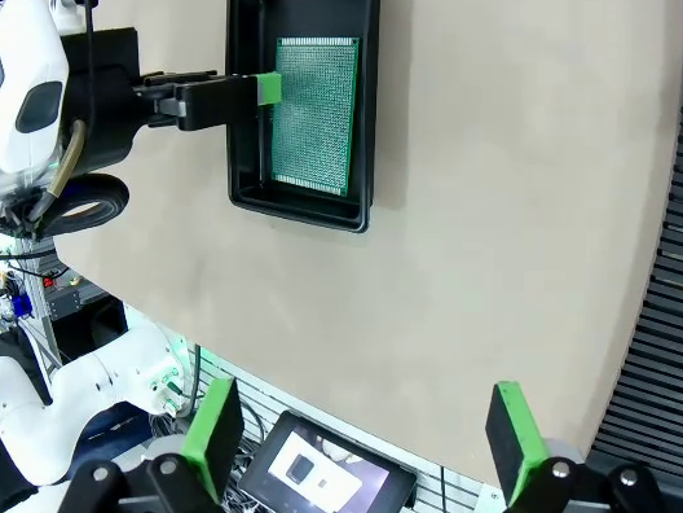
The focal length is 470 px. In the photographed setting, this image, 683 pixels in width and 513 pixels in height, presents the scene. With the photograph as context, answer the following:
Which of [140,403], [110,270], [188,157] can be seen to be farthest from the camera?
[140,403]

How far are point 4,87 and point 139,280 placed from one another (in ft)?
1.542

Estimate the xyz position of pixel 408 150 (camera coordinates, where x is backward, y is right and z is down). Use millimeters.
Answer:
(-315, 46, -74)

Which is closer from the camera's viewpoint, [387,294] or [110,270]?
[387,294]

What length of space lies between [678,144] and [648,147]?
27 millimetres

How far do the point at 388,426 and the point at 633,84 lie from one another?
13.40 inches

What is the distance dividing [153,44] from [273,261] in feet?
0.921

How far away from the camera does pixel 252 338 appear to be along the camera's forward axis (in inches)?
19.01

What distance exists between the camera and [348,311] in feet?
1.283

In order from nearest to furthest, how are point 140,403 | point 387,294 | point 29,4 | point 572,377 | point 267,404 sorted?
point 29,4 → point 572,377 → point 387,294 → point 267,404 → point 140,403

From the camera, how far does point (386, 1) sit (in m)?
0.288

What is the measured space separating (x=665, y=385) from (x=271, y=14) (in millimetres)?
397

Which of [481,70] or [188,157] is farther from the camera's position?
[188,157]

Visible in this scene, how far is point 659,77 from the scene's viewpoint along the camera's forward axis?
7.98 inches

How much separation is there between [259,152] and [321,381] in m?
0.222

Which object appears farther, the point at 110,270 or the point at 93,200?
the point at 110,270

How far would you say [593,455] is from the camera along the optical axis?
0.267 m

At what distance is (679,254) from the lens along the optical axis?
0.676 feet

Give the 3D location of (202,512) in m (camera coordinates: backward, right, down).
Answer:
(-0.085, -0.030, 0.054)

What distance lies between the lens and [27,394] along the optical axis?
0.674 meters

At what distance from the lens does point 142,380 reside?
81.7cm

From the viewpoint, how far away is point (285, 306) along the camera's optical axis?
436 mm

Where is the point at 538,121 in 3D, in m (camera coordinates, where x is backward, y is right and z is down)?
(-0.255, 0.119, -0.083)
